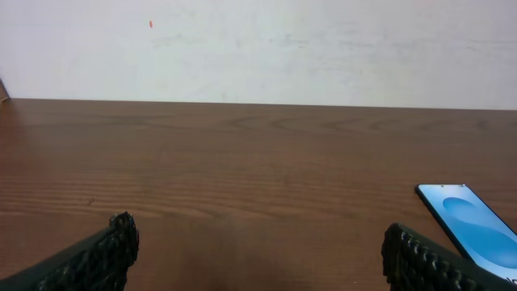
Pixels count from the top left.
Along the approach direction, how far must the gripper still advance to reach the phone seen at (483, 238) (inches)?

The fingertips would draw level with the phone seen at (483, 238) after a forward move of 5.8 inches.

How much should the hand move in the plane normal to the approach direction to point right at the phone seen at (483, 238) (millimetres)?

Aligning the claw with the phone seen at (483, 238) in gripper coordinates takes 251 millimetres right and 149 millimetres down.

